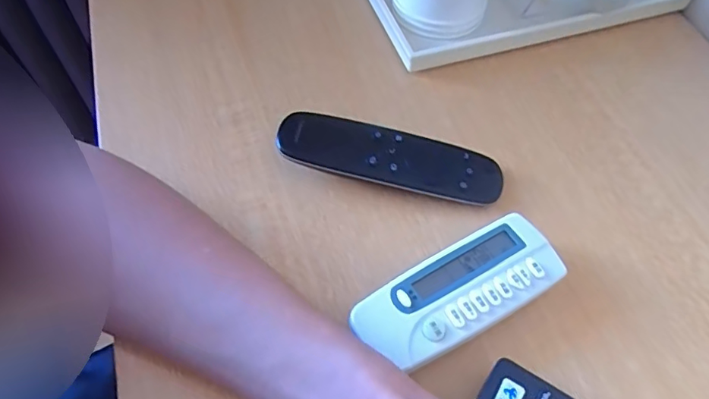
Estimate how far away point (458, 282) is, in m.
0.259
